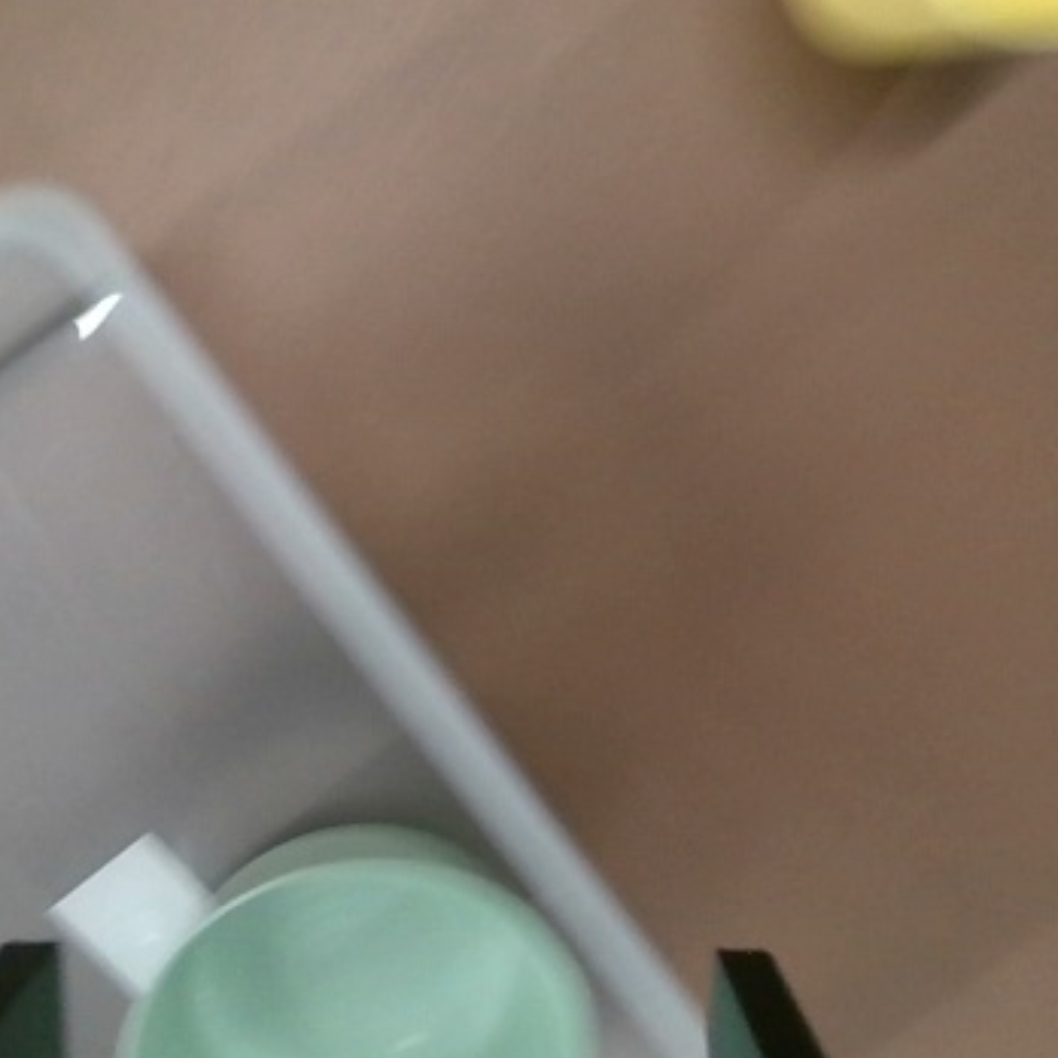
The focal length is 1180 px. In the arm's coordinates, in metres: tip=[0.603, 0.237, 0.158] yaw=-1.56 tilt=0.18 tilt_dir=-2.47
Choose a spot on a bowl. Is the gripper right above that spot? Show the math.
Bowl: pixel (369, 1047)
Spot straight below the gripper: (361, 622)
Error right in the image ≈ -0.002 m
Error up in the image ≈ -0.133 m
Image right, in the arm's axes = (cos(yaw), sin(yaw)) = (cos(-1.56), sin(-1.56)) = (0.011, -1.000)
Image up, in the arm's axes = (-sin(yaw), cos(yaw)) = (1.000, 0.011)
Move = error right × image right + error up × image up = -0.002 × (0.011, -1.000) + (-0.133) × (1.000, 0.011) = (-0.133, 0.001) m
New position = tip + move = (0.603, 0.237) + (-0.133, 0.001) = (0.470, 0.238) m
Length of the move = √((-0.133)² + 0.001²) = 0.133 m
Lined up (within 0.02 m)? 0.133 ≥ 0.02, so no
